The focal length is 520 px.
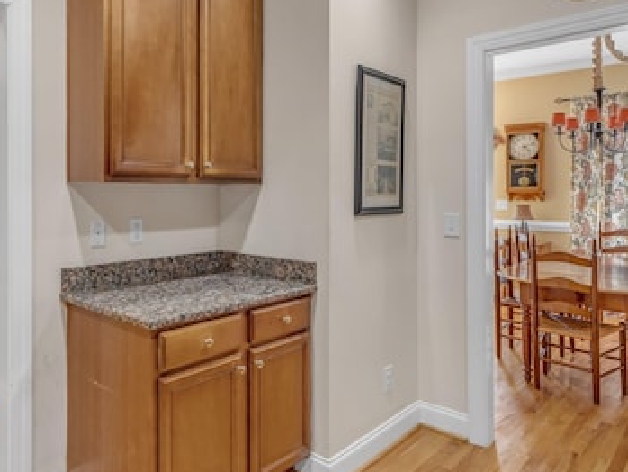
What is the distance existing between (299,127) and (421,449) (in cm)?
183

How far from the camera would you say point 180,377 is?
1.88m

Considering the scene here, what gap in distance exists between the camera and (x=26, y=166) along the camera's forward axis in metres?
1.92

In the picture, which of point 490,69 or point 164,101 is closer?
point 164,101

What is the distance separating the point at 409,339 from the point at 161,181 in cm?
176

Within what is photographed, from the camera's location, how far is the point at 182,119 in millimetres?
2228

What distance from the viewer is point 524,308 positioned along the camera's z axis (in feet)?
13.6

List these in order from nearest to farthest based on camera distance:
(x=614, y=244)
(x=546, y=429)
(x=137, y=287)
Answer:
(x=137, y=287) < (x=546, y=429) < (x=614, y=244)

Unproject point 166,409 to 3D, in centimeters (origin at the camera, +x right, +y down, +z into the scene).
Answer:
(-53, 62, 184)

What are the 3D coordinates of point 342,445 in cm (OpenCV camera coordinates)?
(11, 99, 262)

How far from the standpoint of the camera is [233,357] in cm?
211

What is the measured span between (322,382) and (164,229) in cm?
106

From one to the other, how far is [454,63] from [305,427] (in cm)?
208

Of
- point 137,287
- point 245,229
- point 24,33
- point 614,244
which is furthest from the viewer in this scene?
point 614,244

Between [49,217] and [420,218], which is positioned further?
[420,218]

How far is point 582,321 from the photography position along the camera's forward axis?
3.99 metres

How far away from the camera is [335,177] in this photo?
97.8 inches

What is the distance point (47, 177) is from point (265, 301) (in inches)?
41.8

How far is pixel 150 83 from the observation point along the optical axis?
81.8 inches

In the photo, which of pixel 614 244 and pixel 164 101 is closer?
pixel 164 101

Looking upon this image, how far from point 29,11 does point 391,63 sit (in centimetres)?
185

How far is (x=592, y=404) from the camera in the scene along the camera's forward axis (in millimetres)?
3750

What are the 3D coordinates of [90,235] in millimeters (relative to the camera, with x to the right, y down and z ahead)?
(-1010, -3, 2218)
